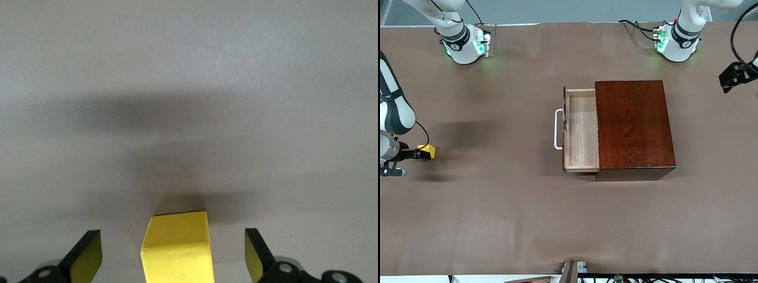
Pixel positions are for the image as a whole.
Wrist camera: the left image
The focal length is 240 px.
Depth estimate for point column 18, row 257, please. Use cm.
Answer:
The camera is 22.8 cm from point column 18, row 257.
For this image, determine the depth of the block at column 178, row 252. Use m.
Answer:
Roughly 0.173 m from the viewpoint.
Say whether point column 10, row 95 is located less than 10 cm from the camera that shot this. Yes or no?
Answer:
No.
